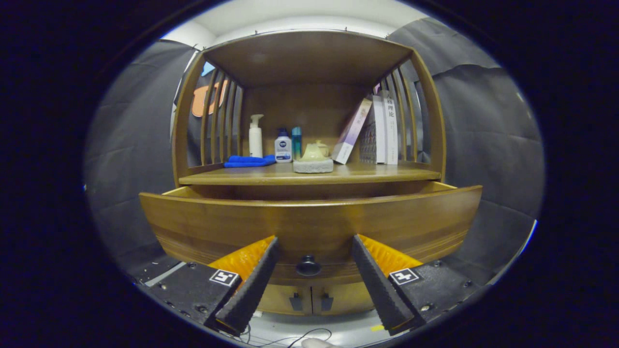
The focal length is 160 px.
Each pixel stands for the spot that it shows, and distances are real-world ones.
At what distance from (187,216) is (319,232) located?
150 millimetres

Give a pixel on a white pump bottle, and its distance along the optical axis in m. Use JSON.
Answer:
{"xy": [255, 137], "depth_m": 0.473}

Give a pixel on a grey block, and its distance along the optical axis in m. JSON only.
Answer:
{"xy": [313, 167], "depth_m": 0.270}

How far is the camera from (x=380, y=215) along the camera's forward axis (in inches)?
5.26

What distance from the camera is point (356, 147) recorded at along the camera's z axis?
56.4 cm

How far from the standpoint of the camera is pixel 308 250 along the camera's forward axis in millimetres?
137

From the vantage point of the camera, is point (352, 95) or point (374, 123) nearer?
point (374, 123)

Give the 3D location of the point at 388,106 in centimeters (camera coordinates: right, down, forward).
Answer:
(21.6, -23.4, 37.2)

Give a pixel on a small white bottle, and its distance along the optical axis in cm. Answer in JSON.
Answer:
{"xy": [283, 146], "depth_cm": 52.2}

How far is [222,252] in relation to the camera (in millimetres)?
135

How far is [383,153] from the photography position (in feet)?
1.361

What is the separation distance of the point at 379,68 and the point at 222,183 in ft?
1.856

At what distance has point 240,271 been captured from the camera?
7.4cm

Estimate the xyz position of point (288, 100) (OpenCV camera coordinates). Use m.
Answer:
(-0.097, -0.330, 0.525)

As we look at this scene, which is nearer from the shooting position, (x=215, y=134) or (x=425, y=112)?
(x=215, y=134)

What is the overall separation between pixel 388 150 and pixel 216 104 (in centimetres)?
51.6

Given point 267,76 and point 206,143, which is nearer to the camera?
point 206,143

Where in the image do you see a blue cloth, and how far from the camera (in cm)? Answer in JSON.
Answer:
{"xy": [249, 161], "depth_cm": 42.8}

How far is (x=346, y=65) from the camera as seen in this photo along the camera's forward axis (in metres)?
0.358

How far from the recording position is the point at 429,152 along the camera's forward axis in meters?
0.712

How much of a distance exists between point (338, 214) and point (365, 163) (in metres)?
0.378
